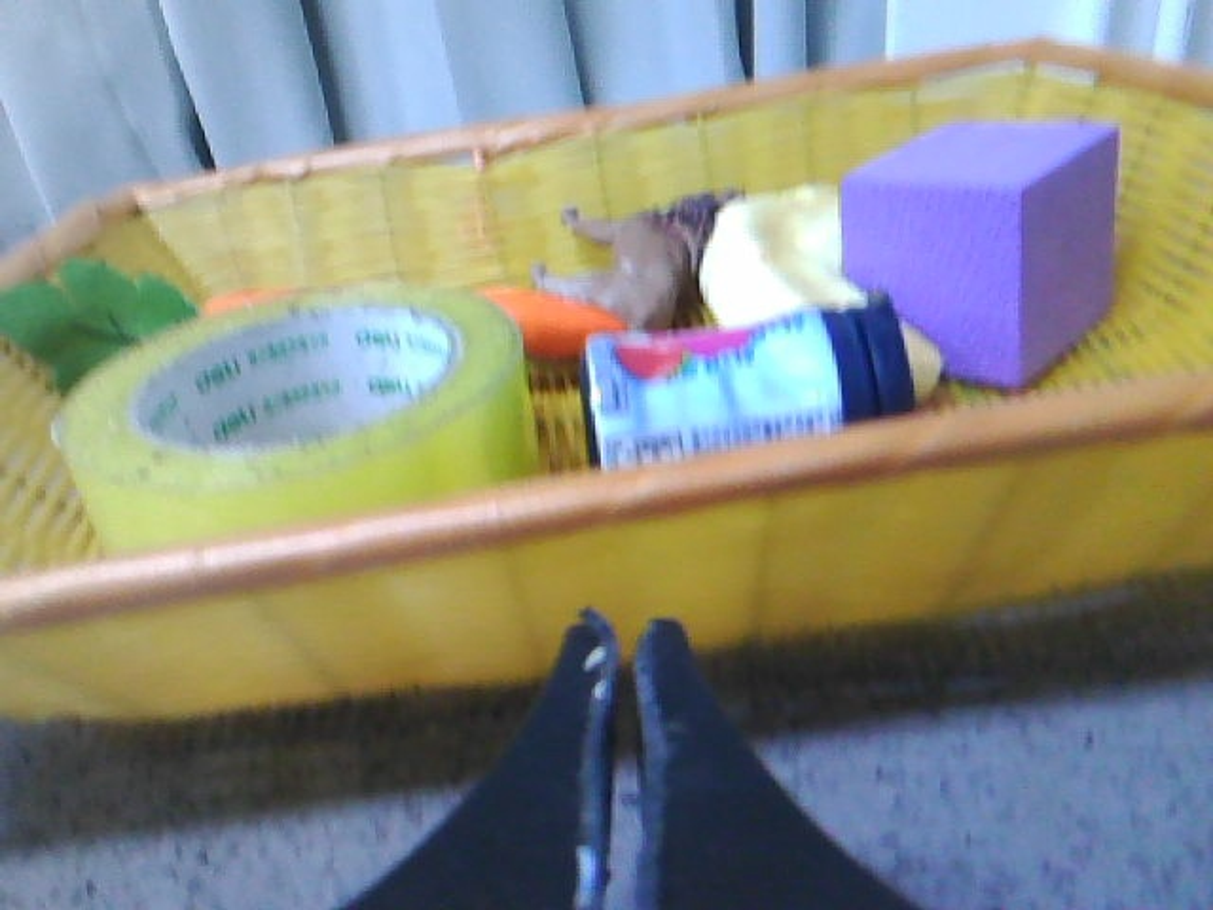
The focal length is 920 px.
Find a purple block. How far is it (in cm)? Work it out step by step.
Pixel: (982, 222)
Edge pixels: (844, 254), (1113, 254)
Size in pixels = 1113 - 844 = 269 px
Physical size ≈ 8.2 cm
Depth = focal length · physical size / size in pixels = 920 · 8.2 / 269 = 28.0 cm
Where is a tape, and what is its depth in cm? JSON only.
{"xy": [351, 399], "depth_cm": 28.1}
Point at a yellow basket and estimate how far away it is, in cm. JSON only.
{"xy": [975, 503], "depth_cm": 15.6}
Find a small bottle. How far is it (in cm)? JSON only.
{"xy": [668, 397], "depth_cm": 22.2}
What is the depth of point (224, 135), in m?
0.586
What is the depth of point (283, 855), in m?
0.180
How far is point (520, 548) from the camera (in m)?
0.148
